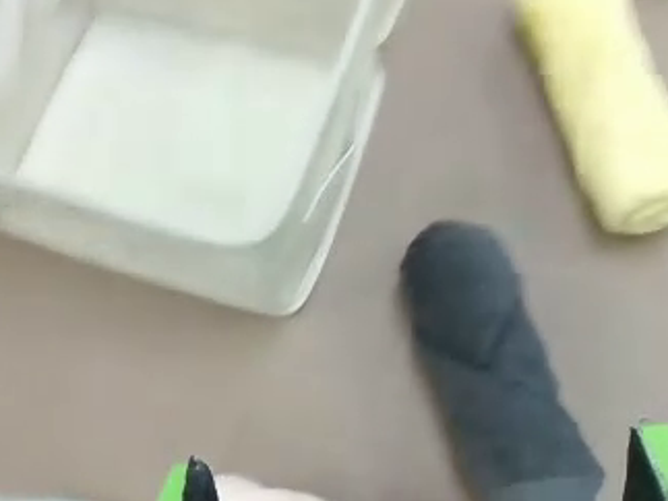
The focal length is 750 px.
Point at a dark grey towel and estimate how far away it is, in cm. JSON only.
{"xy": [526, 462], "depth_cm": 43.0}
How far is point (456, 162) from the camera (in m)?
0.574
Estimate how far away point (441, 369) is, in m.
0.473
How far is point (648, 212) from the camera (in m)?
0.497
